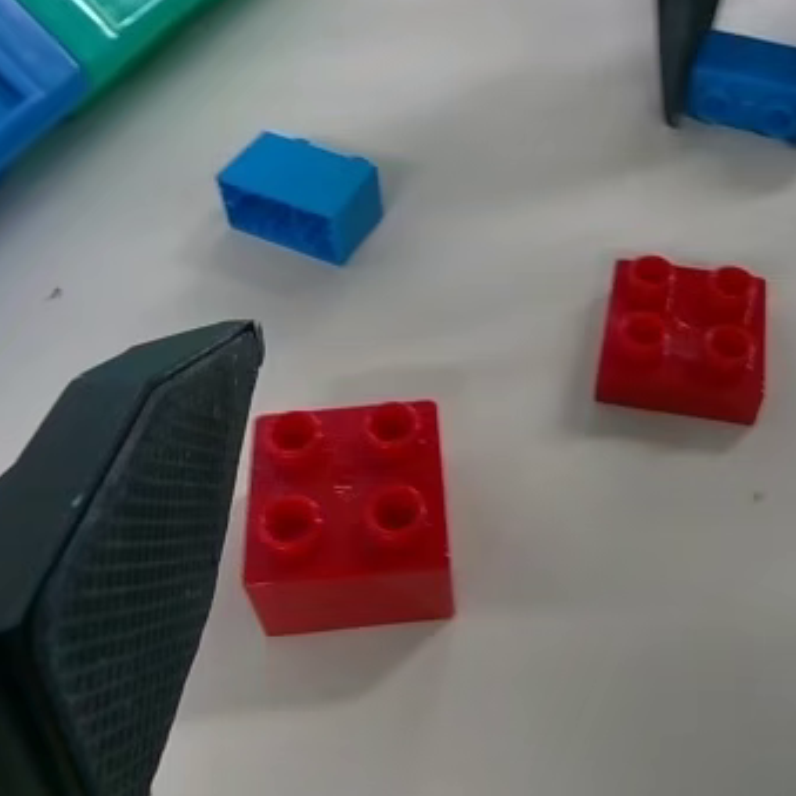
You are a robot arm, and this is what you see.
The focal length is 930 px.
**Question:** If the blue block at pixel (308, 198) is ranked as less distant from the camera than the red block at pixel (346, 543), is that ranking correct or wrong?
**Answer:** Wrong.

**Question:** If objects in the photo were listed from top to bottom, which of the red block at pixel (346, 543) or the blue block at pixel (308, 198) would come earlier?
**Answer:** The blue block.

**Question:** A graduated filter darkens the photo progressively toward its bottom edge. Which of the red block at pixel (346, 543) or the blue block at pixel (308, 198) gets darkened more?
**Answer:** The red block.

